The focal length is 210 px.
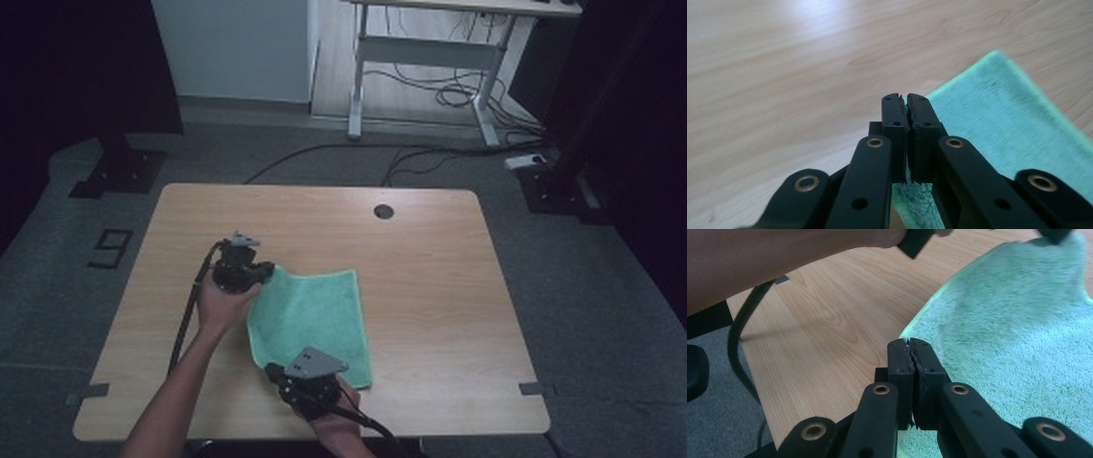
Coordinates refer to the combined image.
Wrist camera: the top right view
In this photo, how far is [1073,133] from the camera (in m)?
0.214

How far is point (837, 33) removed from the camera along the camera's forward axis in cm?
23.3

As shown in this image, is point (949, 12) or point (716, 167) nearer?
point (716, 167)

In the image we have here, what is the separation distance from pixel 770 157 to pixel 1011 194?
0.542ft

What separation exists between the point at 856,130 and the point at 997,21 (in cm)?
25.0

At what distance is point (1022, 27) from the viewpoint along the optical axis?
286 mm

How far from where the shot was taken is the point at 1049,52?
0.884 ft

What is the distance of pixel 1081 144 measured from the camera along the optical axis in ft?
0.684

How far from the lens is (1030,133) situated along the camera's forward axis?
20.6cm

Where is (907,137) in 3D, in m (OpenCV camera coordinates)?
(0.007, 0.010, 0.089)

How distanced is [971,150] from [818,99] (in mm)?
153

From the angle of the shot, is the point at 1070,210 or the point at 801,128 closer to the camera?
the point at 1070,210

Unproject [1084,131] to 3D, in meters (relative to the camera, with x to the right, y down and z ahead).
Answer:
(0.205, 0.017, 0.217)

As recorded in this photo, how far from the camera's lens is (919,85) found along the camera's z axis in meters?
0.214

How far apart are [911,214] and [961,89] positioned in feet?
0.449

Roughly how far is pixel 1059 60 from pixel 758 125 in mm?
350

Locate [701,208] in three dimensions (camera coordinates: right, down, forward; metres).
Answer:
(-0.128, 0.064, 0.140)

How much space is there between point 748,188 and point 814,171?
0.119 metres

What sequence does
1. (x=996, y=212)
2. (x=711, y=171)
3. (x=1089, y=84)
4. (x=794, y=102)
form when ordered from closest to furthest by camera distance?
(x=996, y=212) < (x=711, y=171) < (x=794, y=102) < (x=1089, y=84)

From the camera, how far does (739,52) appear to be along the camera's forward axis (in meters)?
0.203

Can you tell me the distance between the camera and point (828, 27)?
235 mm

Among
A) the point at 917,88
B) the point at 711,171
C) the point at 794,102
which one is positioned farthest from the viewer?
the point at 917,88

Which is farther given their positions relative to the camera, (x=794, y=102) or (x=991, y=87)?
(x=991, y=87)
